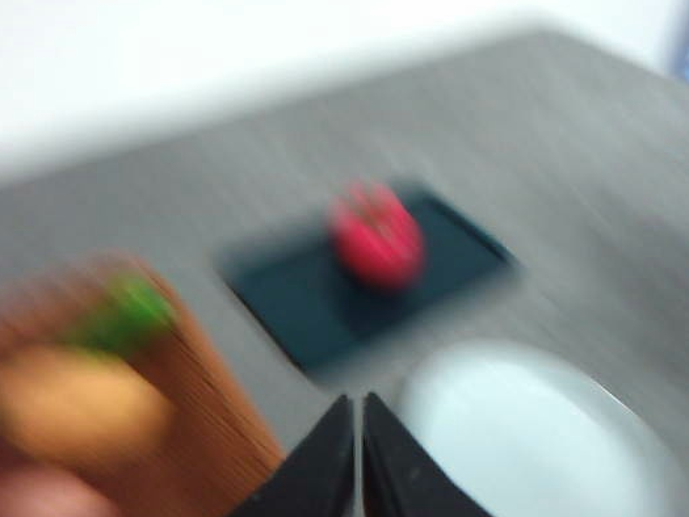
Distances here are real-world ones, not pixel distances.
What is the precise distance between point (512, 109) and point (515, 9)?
31.4cm

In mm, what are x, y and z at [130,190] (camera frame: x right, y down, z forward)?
(-236, -74, 666)

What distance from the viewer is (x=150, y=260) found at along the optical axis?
1.922ft

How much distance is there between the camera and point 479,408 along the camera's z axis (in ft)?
1.559

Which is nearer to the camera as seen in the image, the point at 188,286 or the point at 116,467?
the point at 116,467

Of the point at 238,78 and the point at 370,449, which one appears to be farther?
the point at 238,78

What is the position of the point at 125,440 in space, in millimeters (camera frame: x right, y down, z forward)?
(-151, 126, 416)

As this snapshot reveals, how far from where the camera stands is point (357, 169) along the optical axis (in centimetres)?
73.2

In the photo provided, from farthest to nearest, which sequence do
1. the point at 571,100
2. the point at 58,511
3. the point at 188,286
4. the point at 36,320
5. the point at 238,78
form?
the point at 571,100 → the point at 238,78 → the point at 188,286 → the point at 36,320 → the point at 58,511

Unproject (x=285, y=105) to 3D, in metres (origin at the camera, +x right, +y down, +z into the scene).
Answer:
(-0.081, -0.211, 0.830)

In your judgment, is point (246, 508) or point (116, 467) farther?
point (116, 467)

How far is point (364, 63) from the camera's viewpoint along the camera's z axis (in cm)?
95.0

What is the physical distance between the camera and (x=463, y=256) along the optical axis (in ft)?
2.019

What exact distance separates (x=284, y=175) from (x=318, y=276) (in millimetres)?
184

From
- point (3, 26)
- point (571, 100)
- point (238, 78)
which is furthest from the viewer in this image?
point (571, 100)

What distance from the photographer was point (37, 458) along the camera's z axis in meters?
0.396

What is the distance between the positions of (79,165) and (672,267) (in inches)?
26.18

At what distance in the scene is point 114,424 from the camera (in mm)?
399

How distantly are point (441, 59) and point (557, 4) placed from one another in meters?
0.329

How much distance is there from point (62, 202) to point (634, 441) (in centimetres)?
58.8

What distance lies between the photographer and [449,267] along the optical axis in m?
0.601

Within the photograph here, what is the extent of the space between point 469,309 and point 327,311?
5.37 inches

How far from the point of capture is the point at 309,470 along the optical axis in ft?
0.294
